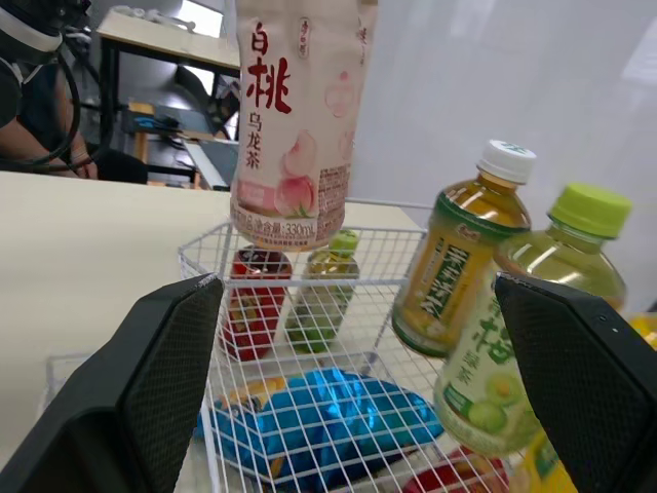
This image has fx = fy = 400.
Q1. how wide the white cap seen at 507,161 is (cm)? Roughly is fine.
A1. 3 cm.

